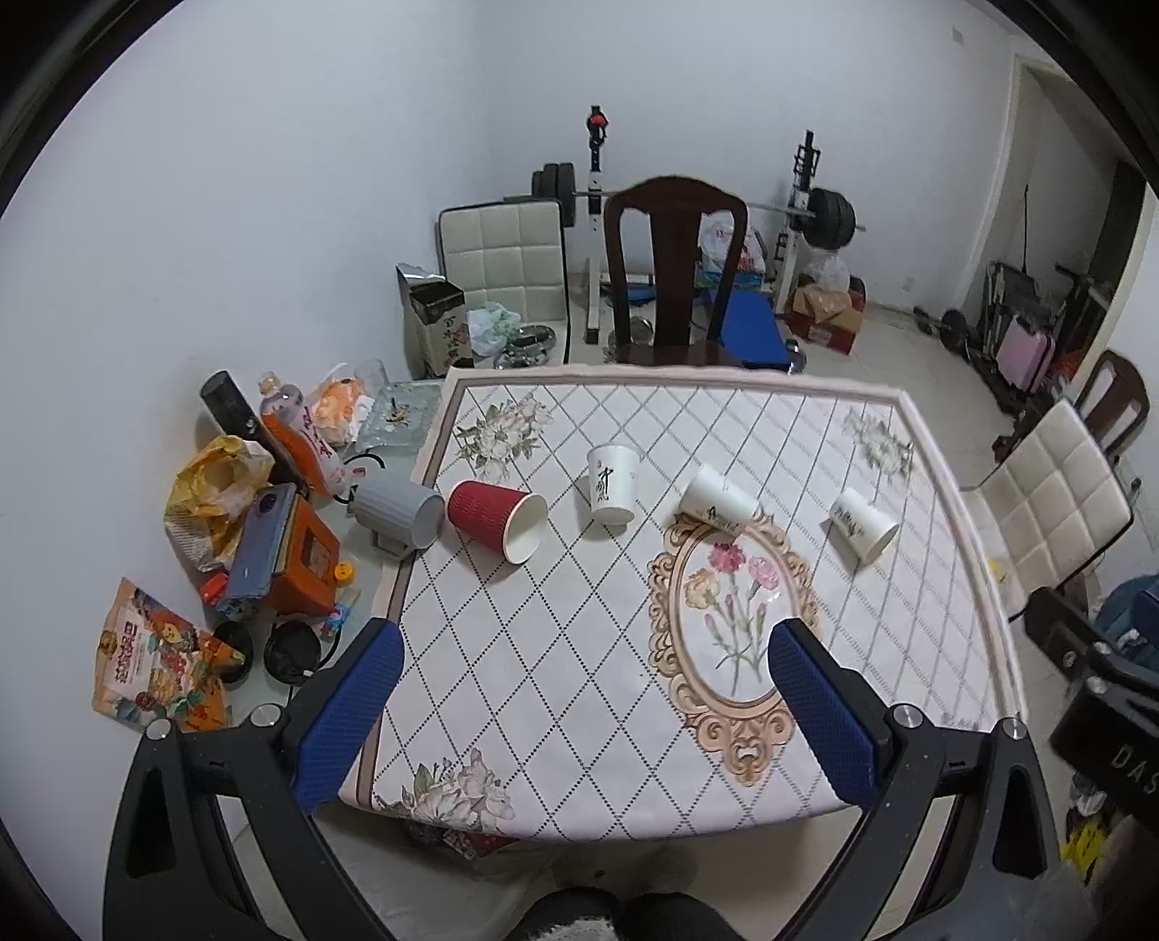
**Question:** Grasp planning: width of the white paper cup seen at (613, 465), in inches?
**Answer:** 2.2 inches, roughly.

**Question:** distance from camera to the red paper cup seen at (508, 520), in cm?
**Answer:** I'd estimate 48.3 centimeters.

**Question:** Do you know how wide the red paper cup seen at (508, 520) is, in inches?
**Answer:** roughly 2.8 inches

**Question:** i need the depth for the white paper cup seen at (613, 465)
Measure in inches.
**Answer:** The camera is 21.6 inches from the white paper cup seen at (613, 465).

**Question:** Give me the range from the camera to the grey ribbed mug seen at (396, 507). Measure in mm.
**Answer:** Somewhere near 506 millimeters.

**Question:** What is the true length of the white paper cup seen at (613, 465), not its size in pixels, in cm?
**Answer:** close to 10.2 centimeters

